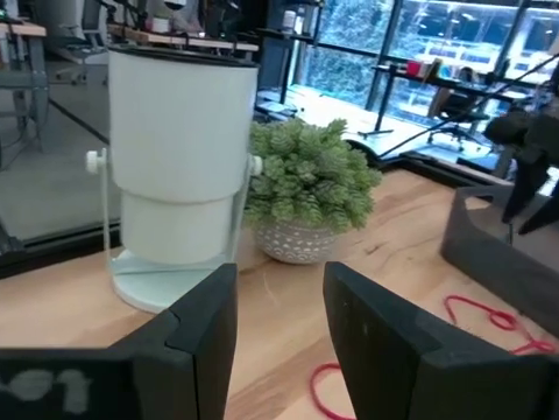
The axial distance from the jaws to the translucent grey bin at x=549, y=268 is 21.5 cm.
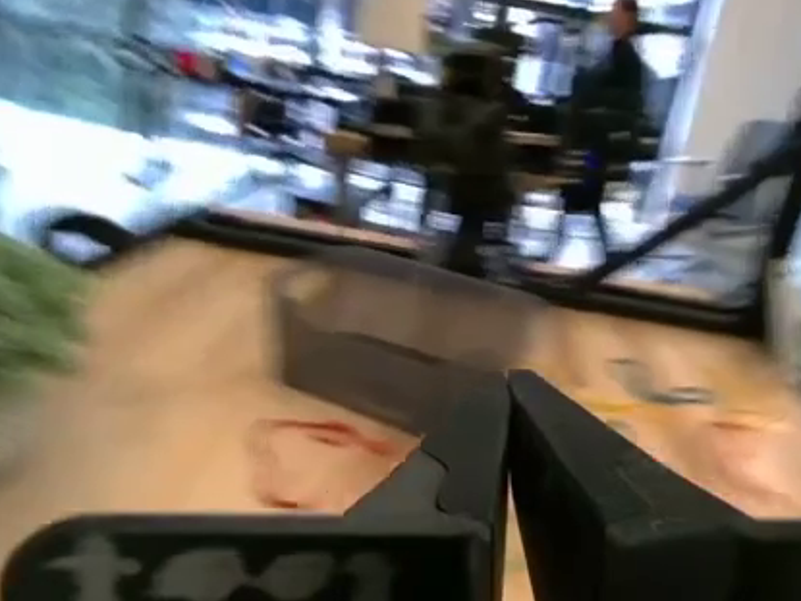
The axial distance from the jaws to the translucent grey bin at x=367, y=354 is 30.6 cm.
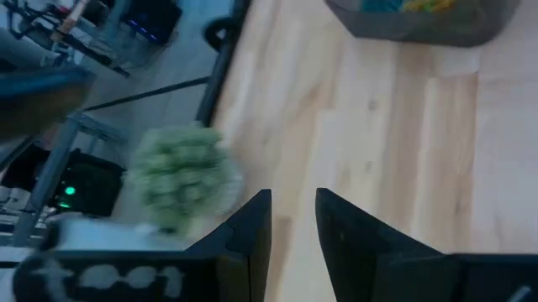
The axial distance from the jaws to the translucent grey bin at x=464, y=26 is 18.4 cm.
